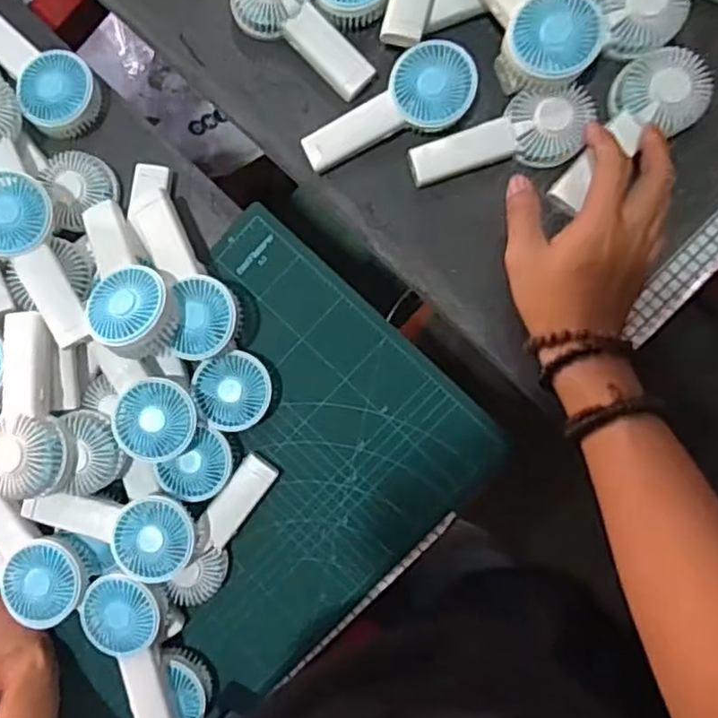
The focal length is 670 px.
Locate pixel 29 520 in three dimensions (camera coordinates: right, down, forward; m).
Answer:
(-0.266, 0.130, 0.502)

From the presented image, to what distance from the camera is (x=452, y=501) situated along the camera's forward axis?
0.590 m

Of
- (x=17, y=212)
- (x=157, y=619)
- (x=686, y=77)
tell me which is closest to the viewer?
(x=17, y=212)

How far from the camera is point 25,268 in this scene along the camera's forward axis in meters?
0.466

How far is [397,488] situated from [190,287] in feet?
0.796

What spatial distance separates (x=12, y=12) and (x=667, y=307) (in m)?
0.602

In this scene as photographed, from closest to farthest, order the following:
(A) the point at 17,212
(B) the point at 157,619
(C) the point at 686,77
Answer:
(A) the point at 17,212, (B) the point at 157,619, (C) the point at 686,77

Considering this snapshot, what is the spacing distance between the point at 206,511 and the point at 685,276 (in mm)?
433

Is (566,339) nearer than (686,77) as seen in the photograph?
Yes

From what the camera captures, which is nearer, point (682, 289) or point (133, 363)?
point (133, 363)

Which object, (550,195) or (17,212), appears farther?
(550,195)

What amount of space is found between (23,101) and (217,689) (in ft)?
1.725

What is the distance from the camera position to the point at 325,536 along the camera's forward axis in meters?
0.581

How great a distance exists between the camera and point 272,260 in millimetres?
569

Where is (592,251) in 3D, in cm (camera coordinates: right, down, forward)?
(15.2, -7.3, 49.4)

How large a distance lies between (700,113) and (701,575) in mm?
352

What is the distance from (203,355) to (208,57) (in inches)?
10.29

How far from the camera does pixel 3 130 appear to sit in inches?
19.54

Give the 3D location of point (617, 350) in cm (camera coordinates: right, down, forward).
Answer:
(16.3, -0.5, 48.3)

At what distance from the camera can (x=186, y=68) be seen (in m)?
0.556

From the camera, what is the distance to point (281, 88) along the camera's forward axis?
564 mm

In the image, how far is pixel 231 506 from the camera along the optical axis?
21.74 inches

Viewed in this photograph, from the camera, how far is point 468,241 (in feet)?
1.955
